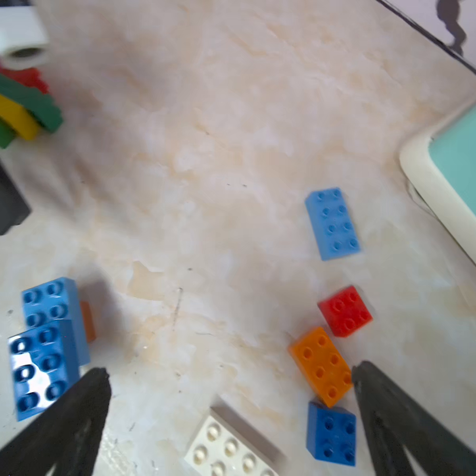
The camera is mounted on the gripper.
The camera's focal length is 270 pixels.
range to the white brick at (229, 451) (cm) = 19.8
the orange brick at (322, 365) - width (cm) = 3.5
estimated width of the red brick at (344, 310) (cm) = 3.8
